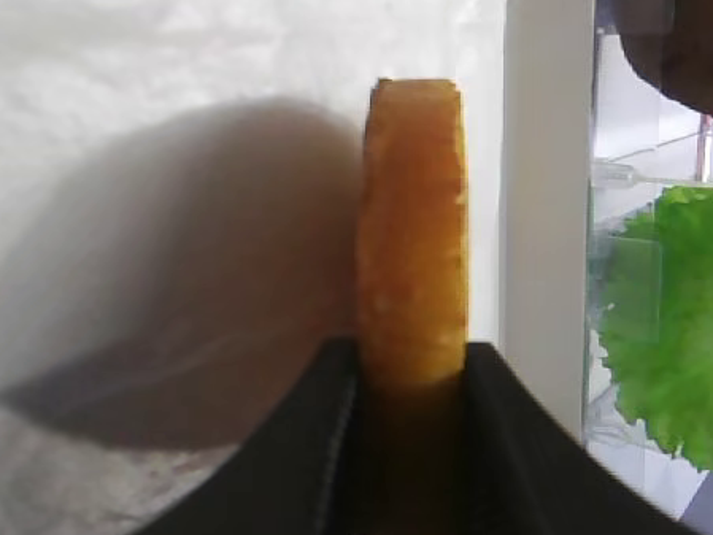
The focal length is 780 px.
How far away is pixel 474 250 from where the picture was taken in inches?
9.06

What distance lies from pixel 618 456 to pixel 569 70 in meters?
0.163

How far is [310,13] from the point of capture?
0.536ft

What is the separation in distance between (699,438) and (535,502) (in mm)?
246

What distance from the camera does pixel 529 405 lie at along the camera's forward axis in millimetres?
95

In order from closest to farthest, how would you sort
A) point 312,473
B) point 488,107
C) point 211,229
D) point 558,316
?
point 312,473 → point 211,229 → point 488,107 → point 558,316

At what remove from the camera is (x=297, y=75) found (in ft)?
0.535

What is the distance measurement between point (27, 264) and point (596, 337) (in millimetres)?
237

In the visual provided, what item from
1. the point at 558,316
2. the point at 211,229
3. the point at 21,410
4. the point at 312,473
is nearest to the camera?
the point at 312,473

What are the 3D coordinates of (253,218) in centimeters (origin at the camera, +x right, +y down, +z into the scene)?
(-2.1, -1.0, 16.0)

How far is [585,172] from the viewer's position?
0.230m

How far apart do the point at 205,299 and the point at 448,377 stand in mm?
64

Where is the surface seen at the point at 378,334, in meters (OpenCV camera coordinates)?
(0.003, 0.009, 0.107)

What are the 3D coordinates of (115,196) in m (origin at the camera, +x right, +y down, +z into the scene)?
(-0.041, -0.012, 0.136)

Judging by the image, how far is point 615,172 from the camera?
0.283 m

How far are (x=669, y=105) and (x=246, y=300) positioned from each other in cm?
27.3

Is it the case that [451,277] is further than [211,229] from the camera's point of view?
No

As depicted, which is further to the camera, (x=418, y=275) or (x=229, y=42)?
(x=229, y=42)

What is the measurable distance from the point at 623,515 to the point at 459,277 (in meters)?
0.043

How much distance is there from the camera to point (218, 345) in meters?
0.159

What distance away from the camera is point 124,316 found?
141 millimetres

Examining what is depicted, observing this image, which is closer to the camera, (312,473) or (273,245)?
(312,473)

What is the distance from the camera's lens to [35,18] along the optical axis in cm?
12.1
